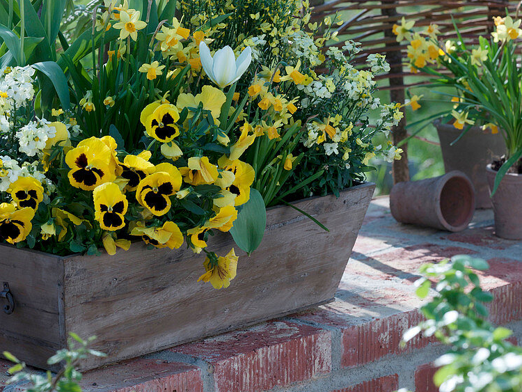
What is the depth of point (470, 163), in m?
4.39
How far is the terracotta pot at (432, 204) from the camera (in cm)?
428.6
